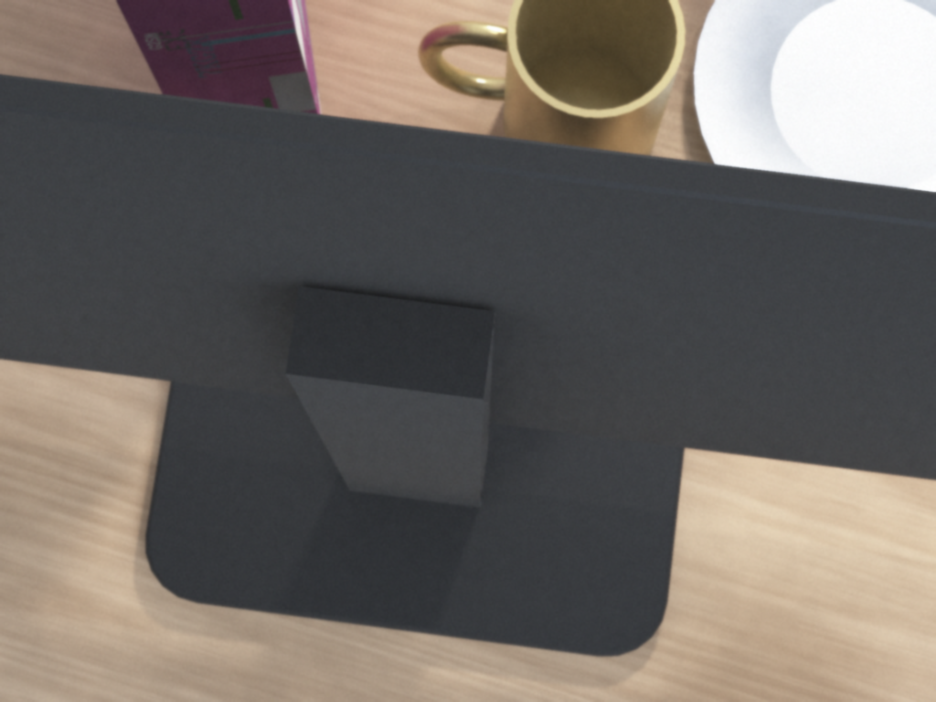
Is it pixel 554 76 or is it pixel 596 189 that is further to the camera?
pixel 554 76

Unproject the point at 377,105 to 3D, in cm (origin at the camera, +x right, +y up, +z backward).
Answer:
(-4.0, 10.9, -81.7)

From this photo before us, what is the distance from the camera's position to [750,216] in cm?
39.3

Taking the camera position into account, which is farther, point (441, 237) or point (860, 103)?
point (860, 103)

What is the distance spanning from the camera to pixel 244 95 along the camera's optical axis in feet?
2.410

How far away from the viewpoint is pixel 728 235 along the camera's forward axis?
16.16 inches

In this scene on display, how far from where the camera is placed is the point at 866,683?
0.767m

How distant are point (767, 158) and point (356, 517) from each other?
0.236m

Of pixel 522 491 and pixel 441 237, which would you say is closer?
pixel 441 237

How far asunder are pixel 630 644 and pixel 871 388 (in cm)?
23.9

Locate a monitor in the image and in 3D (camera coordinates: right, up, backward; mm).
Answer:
(405, 341), at (-17, 3, -510)

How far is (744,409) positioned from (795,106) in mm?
238

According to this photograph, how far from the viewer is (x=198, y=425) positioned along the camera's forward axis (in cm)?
77.9

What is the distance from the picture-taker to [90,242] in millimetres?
501

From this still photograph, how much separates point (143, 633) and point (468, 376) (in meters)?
0.317

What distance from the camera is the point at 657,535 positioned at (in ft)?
2.524

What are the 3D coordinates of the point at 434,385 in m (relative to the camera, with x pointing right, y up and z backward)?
(-0.009, -0.009, -0.508)

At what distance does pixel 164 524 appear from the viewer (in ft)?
2.529
